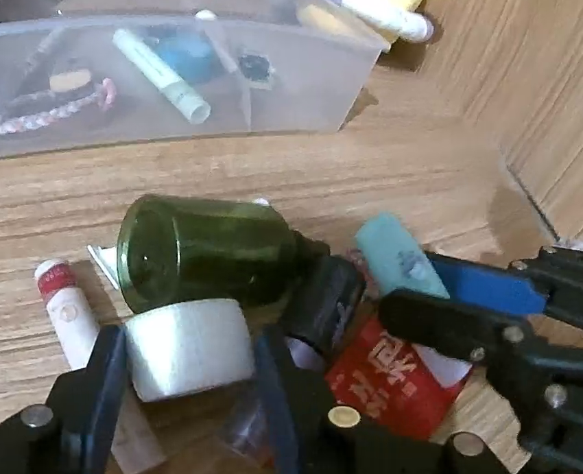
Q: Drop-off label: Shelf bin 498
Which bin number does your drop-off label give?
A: Bin 498
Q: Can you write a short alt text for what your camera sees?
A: A gripper reaches over assorted small items, including a green bottle and a red packet, near a clear plastic bin.
Q: Report the depth value at the pale tube at (165, 76). (Unit: centimeters)
A: 18.8 cm
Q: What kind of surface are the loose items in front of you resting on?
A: They are resting on a light brown wood-grain surface.
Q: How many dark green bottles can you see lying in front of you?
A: Just one
